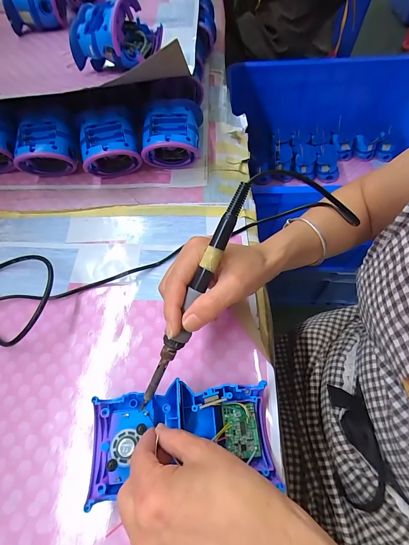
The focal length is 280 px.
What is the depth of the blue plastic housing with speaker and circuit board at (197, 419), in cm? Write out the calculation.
Edges: (84, 506), (284, 484)
True size: about 17.4 cm
Apparent size = sqrt((284 - 84)^2 + (506 - 484)^2) = 201 px
Distance = focal length * true size / apparent size = 280 * 17.4 / 201 = 24.2 cm
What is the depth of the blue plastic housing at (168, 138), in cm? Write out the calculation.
Edges: (172, 99), (172, 169)
True size: about 10.3 cm
Apparent size = 169 - 99 = 70 px
Distance = focal length * true size / apparent size = 280 * 10.3 / 70 = 41.2 cm
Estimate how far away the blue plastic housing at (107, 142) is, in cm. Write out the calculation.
Edges: (110, 107), (110, 177)
True size: about 10.1 cm
Apparent size = 177 - 107 = 70 px
Distance = focal length * true size / apparent size = 280 * 10.1 / 70 = 40.4 cm
